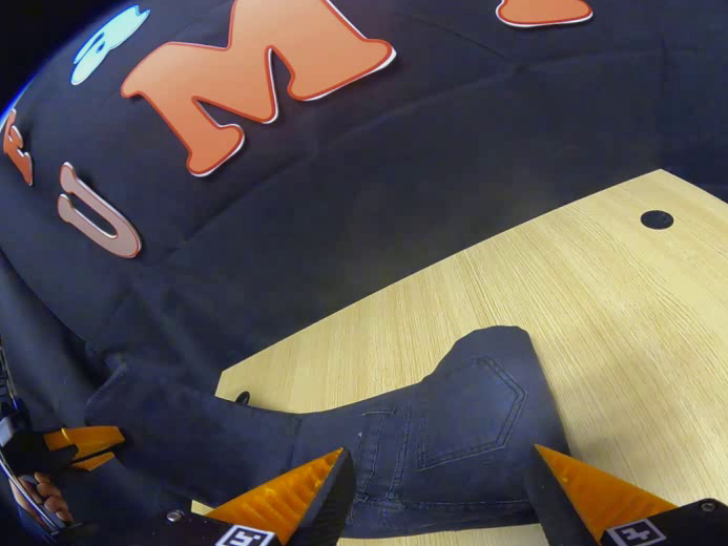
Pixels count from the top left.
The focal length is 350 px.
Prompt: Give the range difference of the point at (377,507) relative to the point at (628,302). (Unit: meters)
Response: -0.045 metres.

